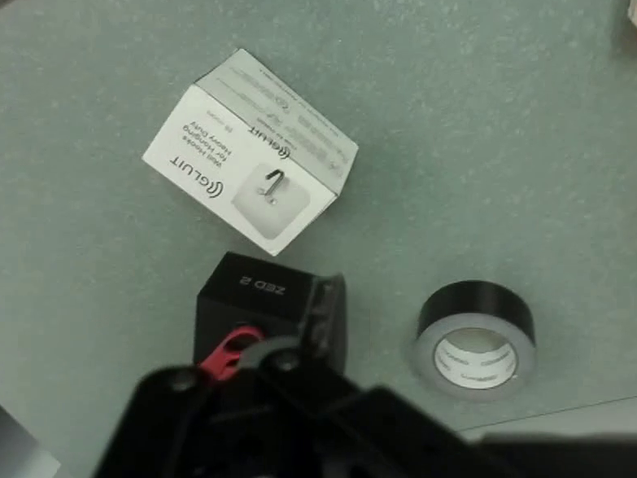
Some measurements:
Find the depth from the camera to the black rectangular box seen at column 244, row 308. Measured from the camera, the black rectangular box seen at column 244, row 308 is 57.0 centimetres away.
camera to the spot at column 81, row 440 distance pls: The distance between the camera and the spot at column 81, row 440 comes out to 89.2 centimetres.
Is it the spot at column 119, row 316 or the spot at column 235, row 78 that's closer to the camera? From the camera's viewpoint, the closer of the spot at column 119, row 316 and the spot at column 235, row 78 is the spot at column 235, row 78.
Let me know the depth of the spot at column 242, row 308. In this image, the depth of the spot at column 242, row 308 is roughly 56.9 centimetres.
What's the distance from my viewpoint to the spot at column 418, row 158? From the lens, the spot at column 418, row 158 is about 52.2 centimetres away.
